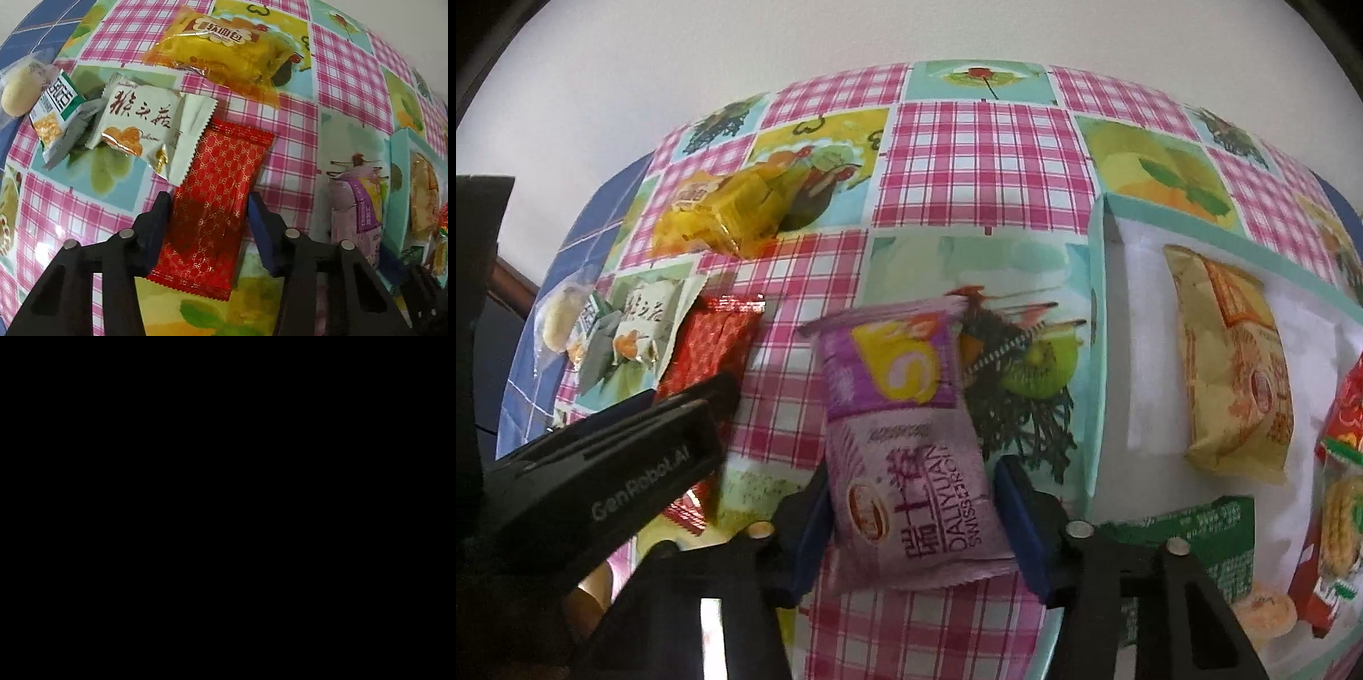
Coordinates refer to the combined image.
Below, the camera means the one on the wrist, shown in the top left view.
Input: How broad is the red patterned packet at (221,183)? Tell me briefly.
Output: 4.6 cm
